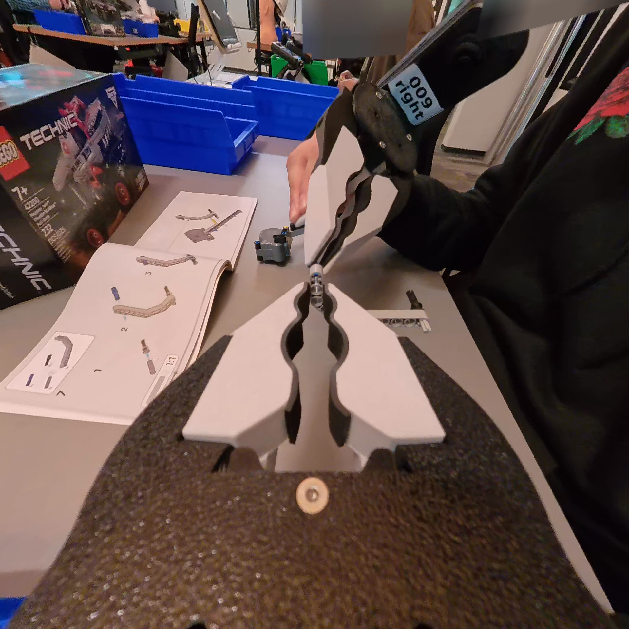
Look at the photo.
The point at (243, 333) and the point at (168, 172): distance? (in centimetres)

53.4

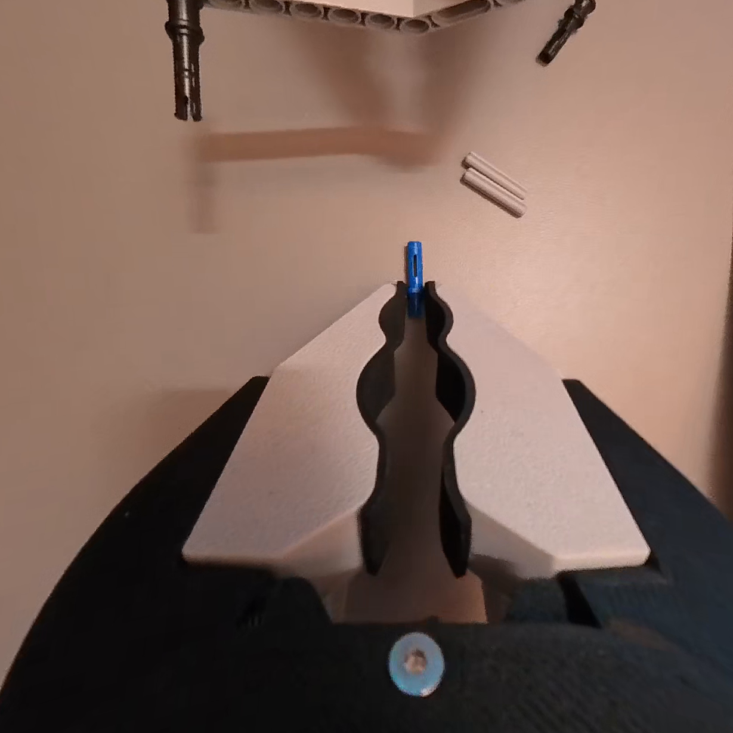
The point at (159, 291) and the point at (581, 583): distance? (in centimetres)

14.4

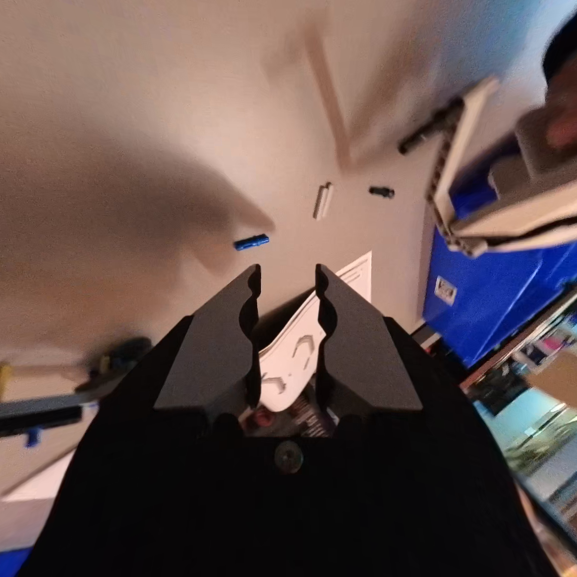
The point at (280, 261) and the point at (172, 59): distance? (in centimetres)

12.6

